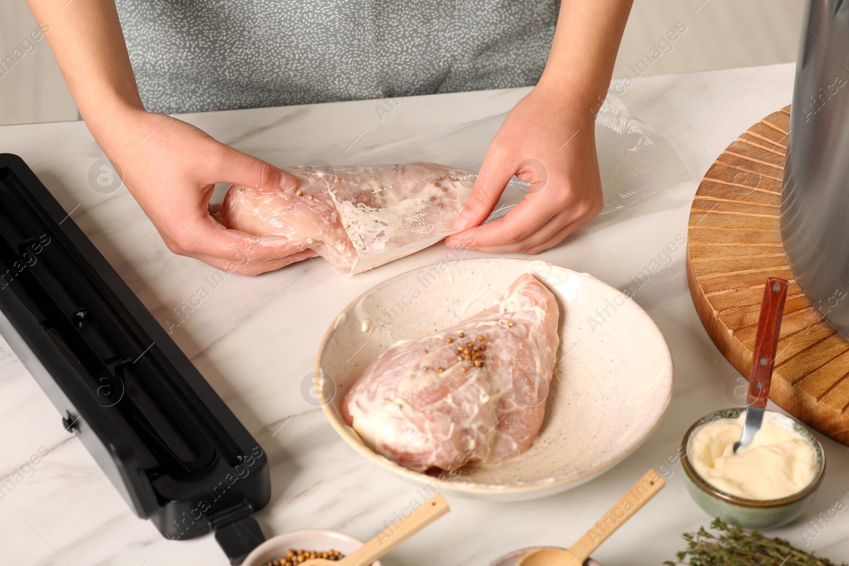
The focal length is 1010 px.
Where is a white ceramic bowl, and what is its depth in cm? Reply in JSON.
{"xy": [581, 388], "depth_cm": 67.0}
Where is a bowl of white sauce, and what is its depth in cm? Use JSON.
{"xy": [752, 468], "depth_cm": 58.6}
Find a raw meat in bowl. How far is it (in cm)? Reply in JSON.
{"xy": [462, 386], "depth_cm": 62.5}
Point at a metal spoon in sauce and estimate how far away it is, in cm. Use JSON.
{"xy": [763, 357], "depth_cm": 60.7}
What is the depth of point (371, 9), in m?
0.888
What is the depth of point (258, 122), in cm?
93.5
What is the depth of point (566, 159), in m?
0.764
